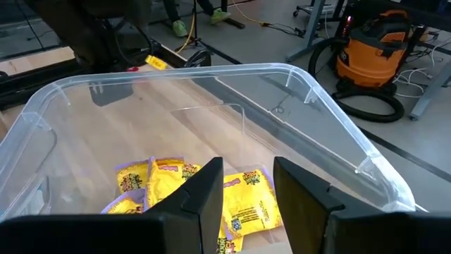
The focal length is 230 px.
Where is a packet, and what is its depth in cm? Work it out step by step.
Pixel: (251, 214)
Endpoints: (240, 173), (254, 231)
Size in pixels = √((254 - 240)² + (231 - 173)²) = 60 px
Real size ≈ 7.6 cm
Distance from the camera = focal length × real size / size in pixels = 230 × 7.6 / 60 = 29.1 cm
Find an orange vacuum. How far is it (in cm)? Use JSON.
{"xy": [370, 46], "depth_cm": 173.8}
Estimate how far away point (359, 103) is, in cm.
188.0
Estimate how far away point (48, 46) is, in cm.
229.1
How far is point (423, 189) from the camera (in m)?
1.331
